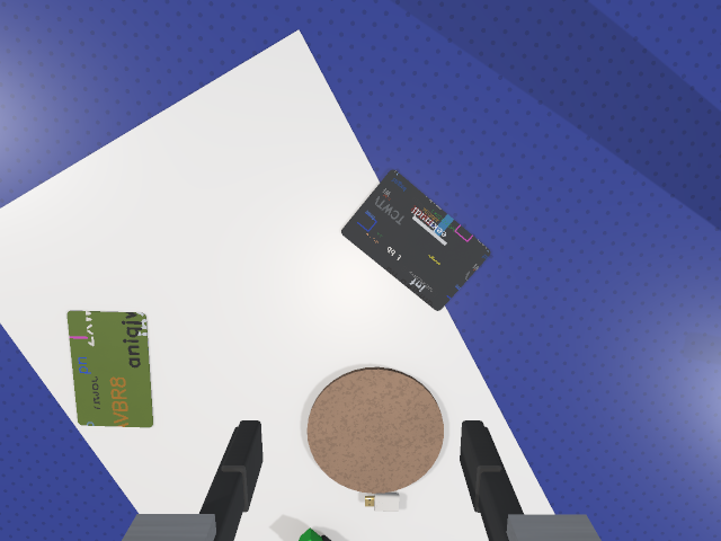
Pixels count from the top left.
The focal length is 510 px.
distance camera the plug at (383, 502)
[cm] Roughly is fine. About 37cm
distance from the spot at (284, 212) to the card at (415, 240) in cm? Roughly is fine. About 9cm
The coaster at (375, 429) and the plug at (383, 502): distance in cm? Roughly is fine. About 6cm
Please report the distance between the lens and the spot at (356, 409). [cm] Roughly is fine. About 36cm
